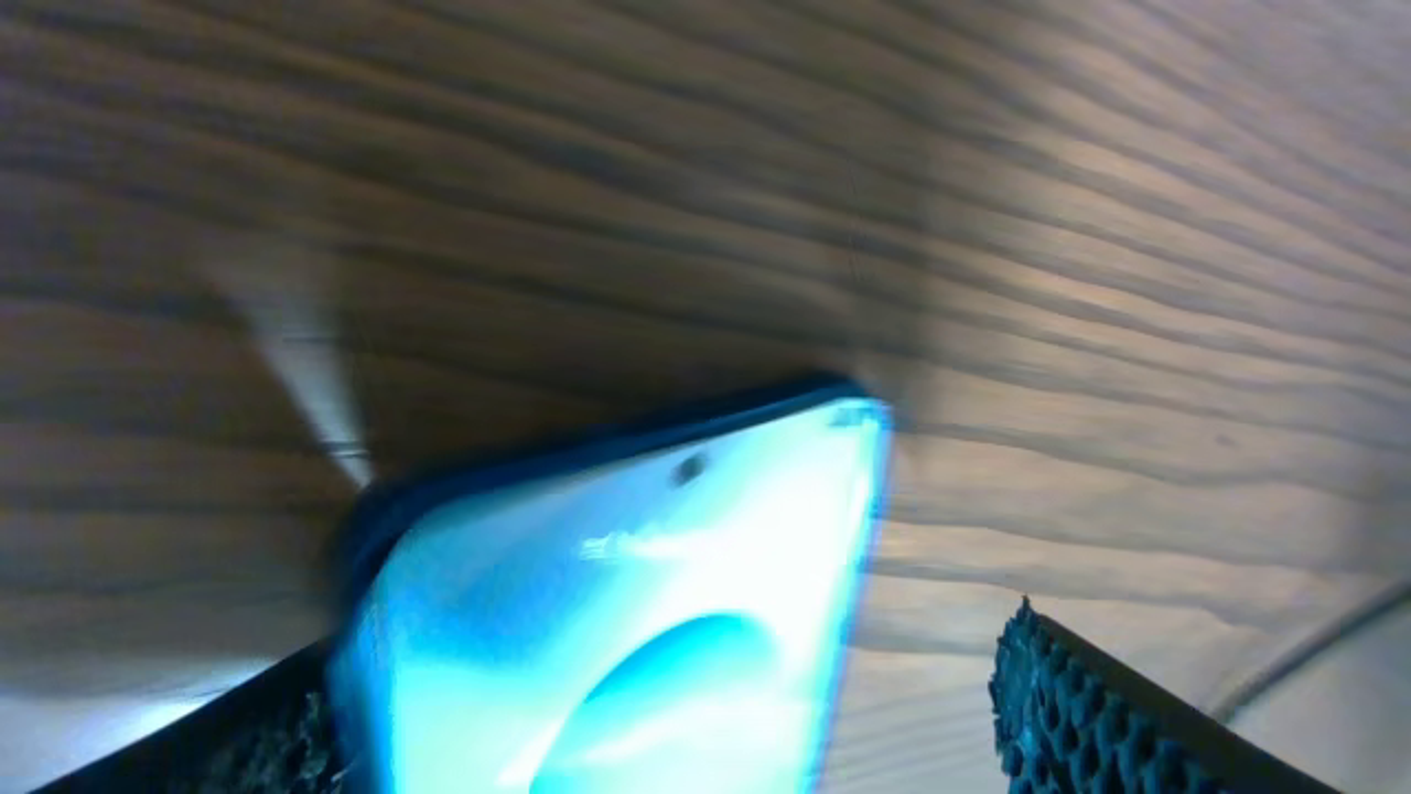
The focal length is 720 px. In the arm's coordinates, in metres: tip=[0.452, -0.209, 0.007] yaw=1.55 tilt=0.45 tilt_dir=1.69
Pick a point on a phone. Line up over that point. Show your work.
Phone: at (600, 581)
Spot straight below the gripper: (688, 627)
Gap right in the image: about -0.011 m
Gap up in the image: about 0.012 m
Image right, in the arm's axes = (cos(yaw), sin(yaw)) = (cos(1.55), sin(1.55)) = (0.021, 1.000)
Image up, in the arm's axes = (-sin(yaw), cos(yaw)) = (-1.000, 0.021)
Move = gap right * image right + gap up * image up = -0.011 * (0.021, 1.000) + 0.012 * (-1.000, 0.021) = (-0.012, -0.011) m
Target = tip + move = (0.452, -0.209) + (-0.012, -0.011) = (0.440, -0.220) m
Distance to move = sqrt((-0.012)^2 + (-0.011)^2) = 0.016 m
Already lined up (within 0.02 m)? 0.016 < 0.02, so yes
